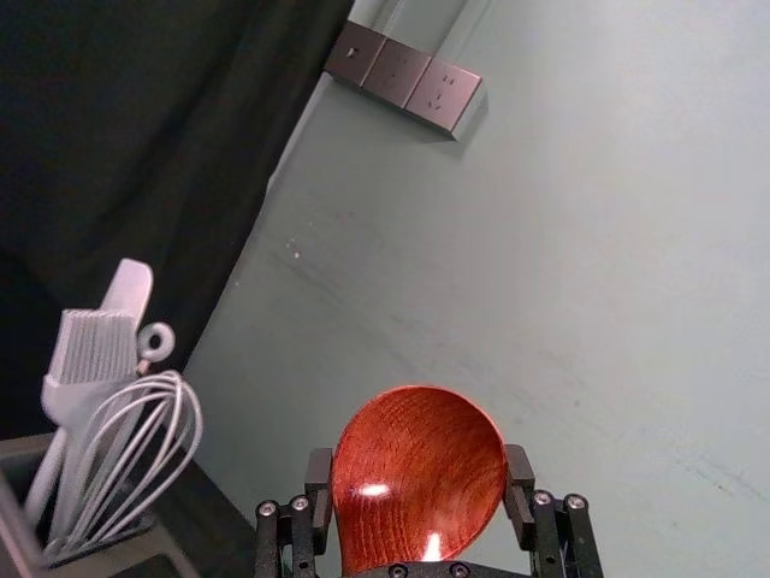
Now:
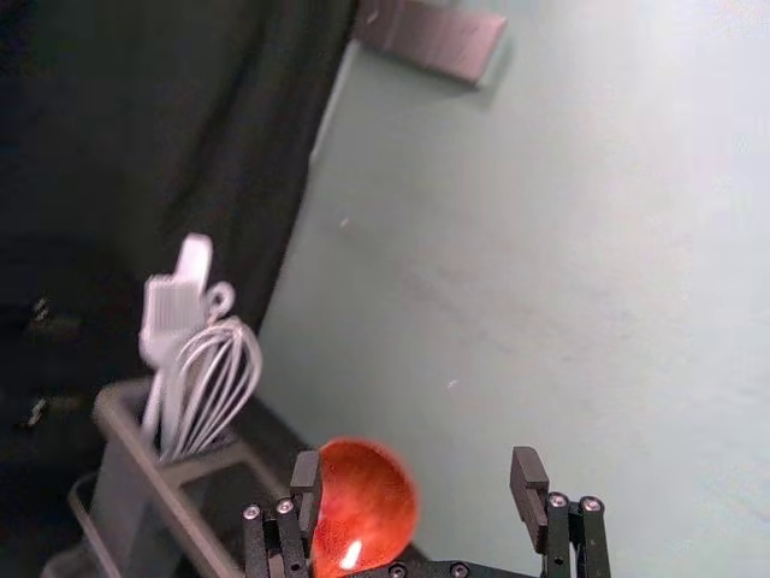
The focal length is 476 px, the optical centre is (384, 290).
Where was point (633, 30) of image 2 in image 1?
[604, 105]
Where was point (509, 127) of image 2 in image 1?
[478, 180]
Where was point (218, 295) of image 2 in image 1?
[154, 337]
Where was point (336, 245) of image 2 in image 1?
[284, 278]
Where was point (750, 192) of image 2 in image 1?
[704, 272]
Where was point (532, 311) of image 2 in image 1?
[486, 369]
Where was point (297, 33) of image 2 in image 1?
[270, 55]
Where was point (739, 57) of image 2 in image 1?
[698, 145]
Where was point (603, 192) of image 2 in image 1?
[566, 256]
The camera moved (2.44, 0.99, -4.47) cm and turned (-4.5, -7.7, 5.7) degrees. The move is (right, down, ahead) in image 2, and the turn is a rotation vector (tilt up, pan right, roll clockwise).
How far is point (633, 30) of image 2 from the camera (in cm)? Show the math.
Same point in image 1: (604, 105)
Lens distortion: small
With the camera's turn undone = (604, 105) rotated by (4.5, 7.7, -5.7) degrees = (673, 17)
Parallax in x = 673 - 633 = 40 px
Pixels from centre = 673 - 384 = 289 px
Depth = (focal length * move right - pixels from centre * move ahead) / parallax = (476 * 2.44 - 289 * (-4.47)) / 40 = (1161.44 - (-1291.83)) / 40 = 2453.27 / 40 = 61.3 cm
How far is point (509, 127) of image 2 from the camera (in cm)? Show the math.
Same point in image 1: (478, 180)
Lens distortion: small
With the camera's turn undone = (478, 180) rotated by (4.5, 7.7, -5.7) degrees = (535, 122)
Parallax in x = 535 - 509 = 26 px
Pixels from centre = 535 - 384 = 151 px
Depth = (focal length * move right - pixels from centre * move ahead) / parallax = (476 * 2.44 - 151 * (-4.47)) / 26 = (1161.44 - (-674.97)) / 26 = 1836.41 / 26 = 70.6 cm
